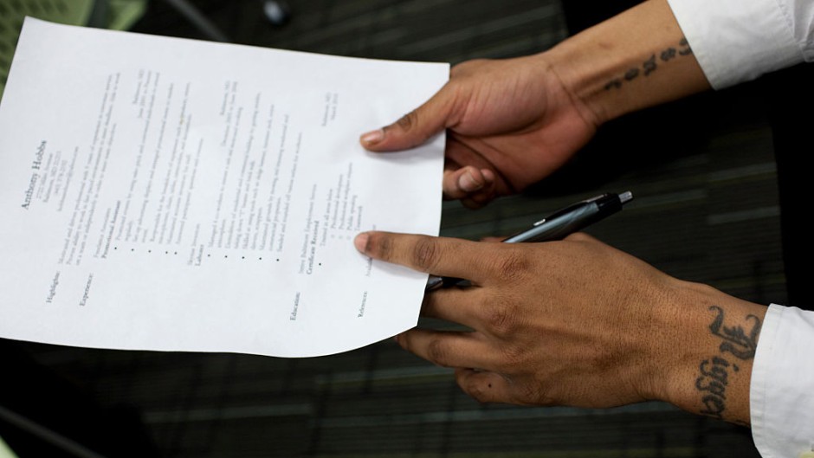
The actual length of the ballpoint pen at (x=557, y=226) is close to 13.3cm.
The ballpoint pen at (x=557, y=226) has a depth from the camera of 58.3cm.
